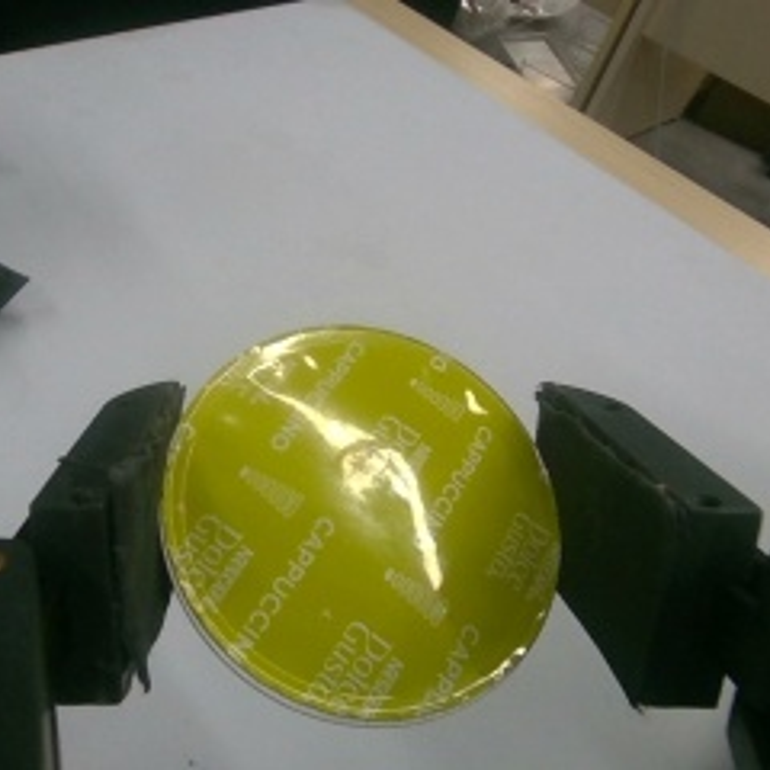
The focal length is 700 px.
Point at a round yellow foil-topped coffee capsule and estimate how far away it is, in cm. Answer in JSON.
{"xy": [364, 530], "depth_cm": 8.4}
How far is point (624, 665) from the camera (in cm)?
7.7
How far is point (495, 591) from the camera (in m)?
0.084
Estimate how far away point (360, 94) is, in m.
0.415
